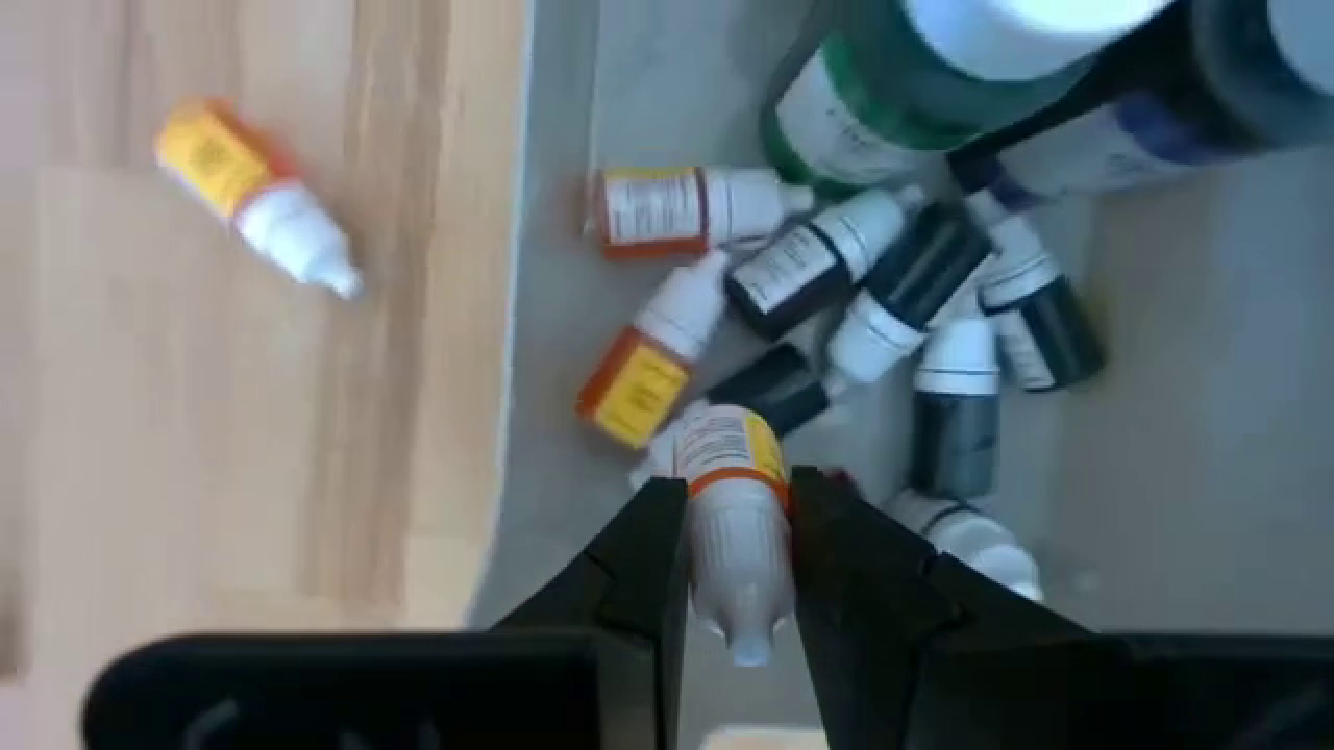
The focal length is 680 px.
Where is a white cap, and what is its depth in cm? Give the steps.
Location: (678, 319)
Edge pixels: (663, 343), (724, 252)
Size in the image = sqrt((724 - 663)^2 + (343 - 252)^2) = 110 px
Actual size: about 2.4 cm
Depth = focal length * actual size / size in the image = 680 * 2.4 / 110 = 14.8 cm
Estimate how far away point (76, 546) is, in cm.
17.1
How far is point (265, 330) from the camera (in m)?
0.165
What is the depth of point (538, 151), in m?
0.161
